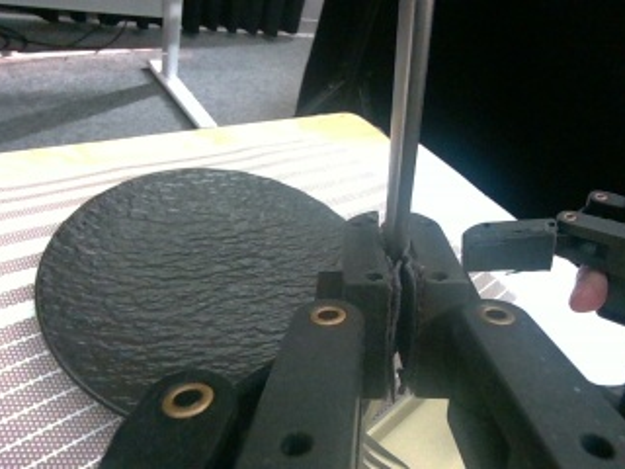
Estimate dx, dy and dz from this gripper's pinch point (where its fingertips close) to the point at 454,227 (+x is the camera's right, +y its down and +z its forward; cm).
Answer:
(12.4, -1.5, 30.6)

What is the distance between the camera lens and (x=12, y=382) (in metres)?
0.21

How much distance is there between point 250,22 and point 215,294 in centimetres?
238.3

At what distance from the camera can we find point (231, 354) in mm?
244

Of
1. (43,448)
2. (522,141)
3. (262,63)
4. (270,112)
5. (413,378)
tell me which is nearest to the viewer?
(413,378)

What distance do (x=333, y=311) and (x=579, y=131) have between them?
41.33 inches

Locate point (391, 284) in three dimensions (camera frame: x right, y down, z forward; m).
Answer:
(0.016, 0.010, 0.083)

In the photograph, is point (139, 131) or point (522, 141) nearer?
point (522, 141)

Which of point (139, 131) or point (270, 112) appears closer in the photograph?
point (139, 131)

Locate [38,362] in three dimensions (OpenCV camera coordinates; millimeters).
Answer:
(-137, 64, 224)

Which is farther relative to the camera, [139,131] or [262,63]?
[262,63]

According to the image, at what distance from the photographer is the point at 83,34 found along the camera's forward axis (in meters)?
1.81

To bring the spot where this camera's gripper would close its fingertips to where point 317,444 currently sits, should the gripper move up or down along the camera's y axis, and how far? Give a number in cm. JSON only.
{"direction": "down", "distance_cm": 1.6}

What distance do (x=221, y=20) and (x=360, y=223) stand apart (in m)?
2.42

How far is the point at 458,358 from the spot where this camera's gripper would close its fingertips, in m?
0.04

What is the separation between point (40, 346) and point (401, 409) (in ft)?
0.65

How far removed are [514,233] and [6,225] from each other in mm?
297

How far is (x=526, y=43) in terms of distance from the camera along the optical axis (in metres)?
0.92

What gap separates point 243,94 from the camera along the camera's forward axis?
72.35 inches

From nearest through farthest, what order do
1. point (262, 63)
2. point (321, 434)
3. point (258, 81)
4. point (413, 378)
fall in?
point (321, 434)
point (413, 378)
point (258, 81)
point (262, 63)

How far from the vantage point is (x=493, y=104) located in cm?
100.8

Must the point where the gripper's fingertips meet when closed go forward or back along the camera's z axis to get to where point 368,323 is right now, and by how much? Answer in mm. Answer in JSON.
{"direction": "back", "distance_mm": 32}

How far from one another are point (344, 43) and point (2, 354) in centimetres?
130.8

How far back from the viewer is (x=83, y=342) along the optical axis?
21.7 cm

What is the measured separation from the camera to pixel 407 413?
24.9 cm

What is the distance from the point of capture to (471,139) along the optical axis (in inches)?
42.32

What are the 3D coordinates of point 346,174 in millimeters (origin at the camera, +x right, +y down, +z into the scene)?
(36, -61, 432)
